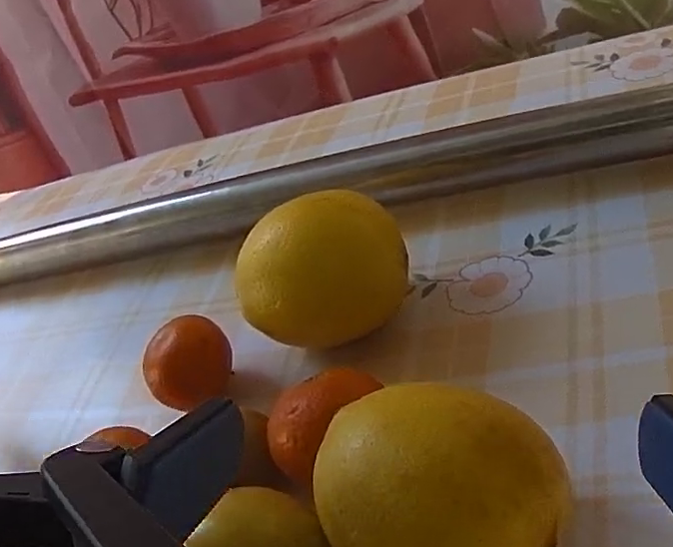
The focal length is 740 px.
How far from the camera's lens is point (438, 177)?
0.983 feet

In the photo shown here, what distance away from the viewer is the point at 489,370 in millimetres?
229

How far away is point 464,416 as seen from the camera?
0.155 metres

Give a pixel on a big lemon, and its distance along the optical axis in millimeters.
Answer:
(442, 495), 144 millimeters

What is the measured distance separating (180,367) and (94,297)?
13.6 centimetres

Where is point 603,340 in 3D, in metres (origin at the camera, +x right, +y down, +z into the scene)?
(0.081, 0.021, 0.217)

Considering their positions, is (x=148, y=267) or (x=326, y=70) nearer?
(x=148, y=267)

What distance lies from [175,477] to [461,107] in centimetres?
30.7

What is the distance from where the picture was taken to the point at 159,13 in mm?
771

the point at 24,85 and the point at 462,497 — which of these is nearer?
the point at 462,497

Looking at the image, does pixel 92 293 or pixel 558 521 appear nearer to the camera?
pixel 558 521

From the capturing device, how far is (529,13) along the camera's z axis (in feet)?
2.171

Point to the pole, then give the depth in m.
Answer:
[575, 134], 0.272 m

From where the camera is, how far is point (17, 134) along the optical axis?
94.6 centimetres

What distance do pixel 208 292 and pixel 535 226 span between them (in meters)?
0.146

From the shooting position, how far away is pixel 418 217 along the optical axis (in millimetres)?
308

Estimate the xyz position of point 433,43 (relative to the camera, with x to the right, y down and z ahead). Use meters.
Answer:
(0.093, -0.228, 0.711)

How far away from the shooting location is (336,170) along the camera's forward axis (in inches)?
12.53

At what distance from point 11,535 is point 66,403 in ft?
0.789
